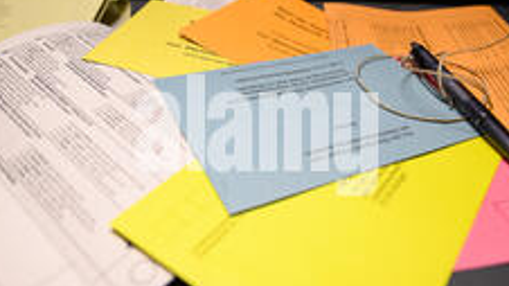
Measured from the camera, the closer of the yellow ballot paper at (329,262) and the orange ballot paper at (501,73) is the yellow ballot paper.
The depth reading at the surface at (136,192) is 26.8 centimetres.
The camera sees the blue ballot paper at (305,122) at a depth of 30.1 centimetres.
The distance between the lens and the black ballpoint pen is 29.9 centimetres.
